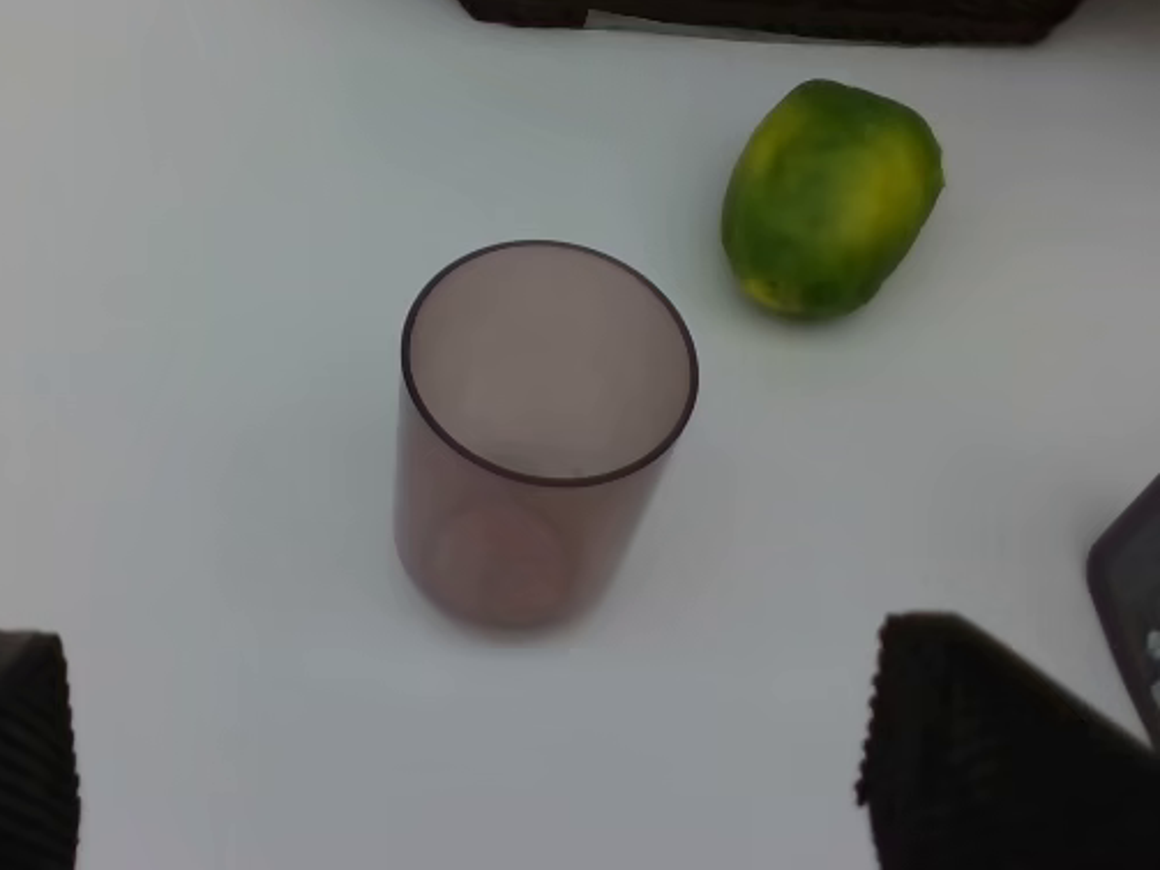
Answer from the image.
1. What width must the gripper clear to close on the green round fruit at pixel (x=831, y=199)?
approx. 0.060 metres
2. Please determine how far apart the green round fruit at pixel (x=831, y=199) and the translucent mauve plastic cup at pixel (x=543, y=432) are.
approx. 0.121 metres
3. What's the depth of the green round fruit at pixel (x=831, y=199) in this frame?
approx. 0.428 metres
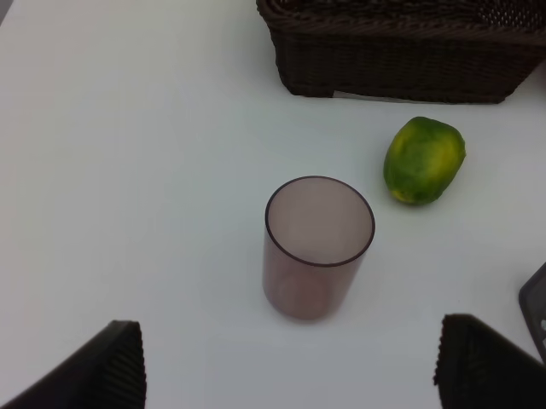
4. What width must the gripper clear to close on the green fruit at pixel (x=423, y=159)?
approx. 0.059 metres
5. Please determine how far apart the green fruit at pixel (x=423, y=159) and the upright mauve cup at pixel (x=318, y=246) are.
approx. 0.121 metres
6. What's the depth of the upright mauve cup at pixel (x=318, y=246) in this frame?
approx. 0.386 metres
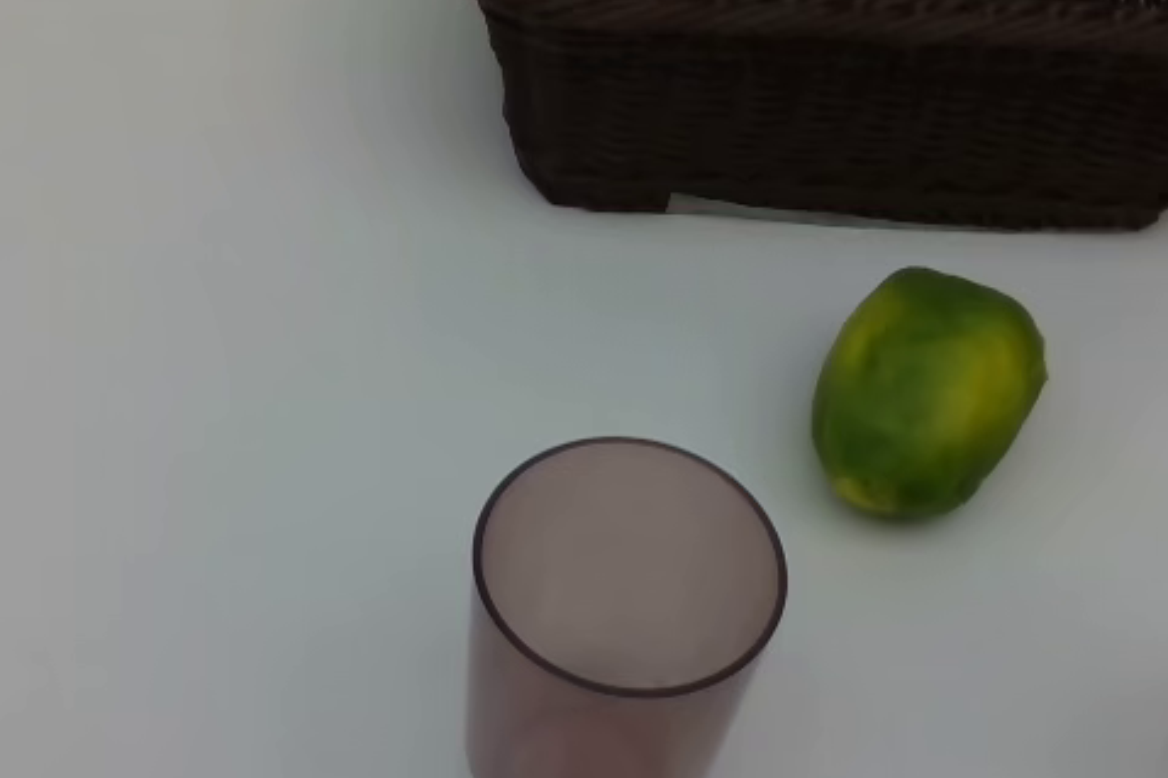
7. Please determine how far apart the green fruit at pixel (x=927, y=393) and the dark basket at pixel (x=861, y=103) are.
approx. 0.117 metres
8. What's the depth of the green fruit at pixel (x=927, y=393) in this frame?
approx. 0.428 metres
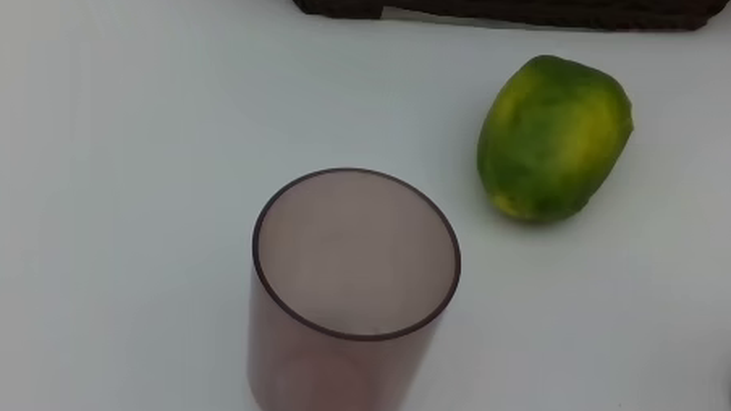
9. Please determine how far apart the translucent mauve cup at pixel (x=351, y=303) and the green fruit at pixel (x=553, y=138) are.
approx. 0.121 metres
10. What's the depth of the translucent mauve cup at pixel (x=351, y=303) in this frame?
approx. 0.386 metres
